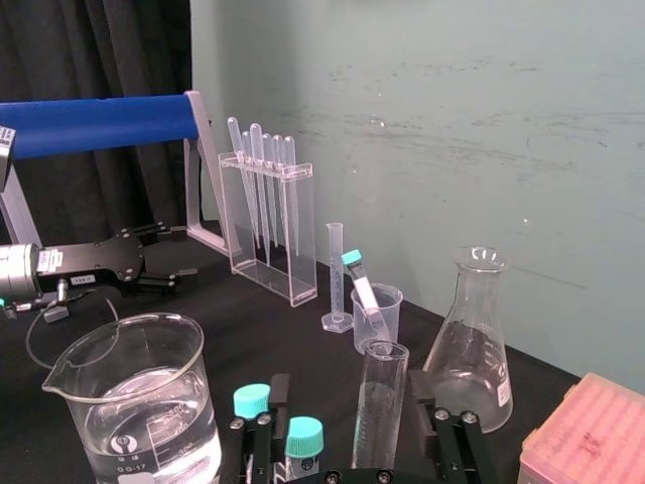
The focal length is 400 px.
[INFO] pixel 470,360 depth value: 0.331 meters
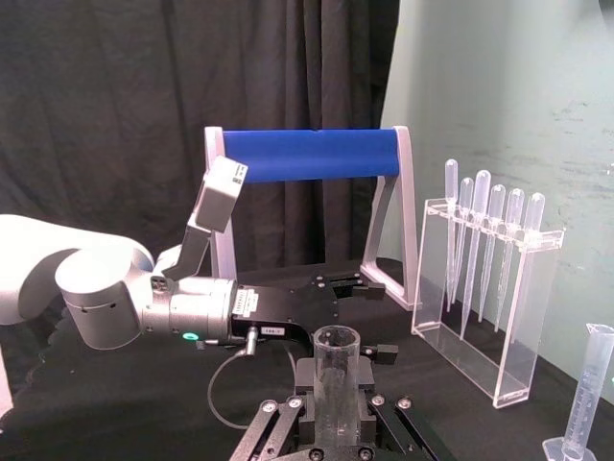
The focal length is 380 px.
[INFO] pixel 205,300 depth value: 0.332 meters
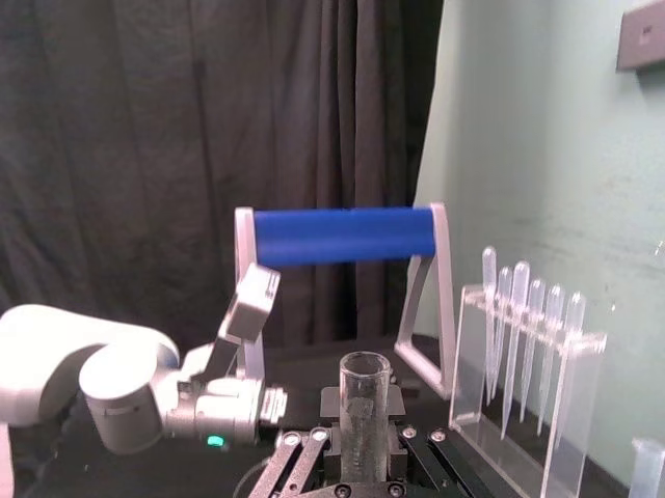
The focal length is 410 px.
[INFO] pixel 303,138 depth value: 1.088 meters
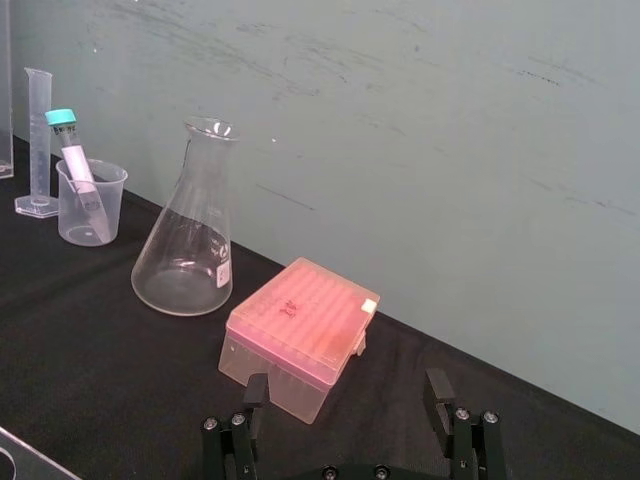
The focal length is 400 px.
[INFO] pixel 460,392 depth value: 0.361 meters
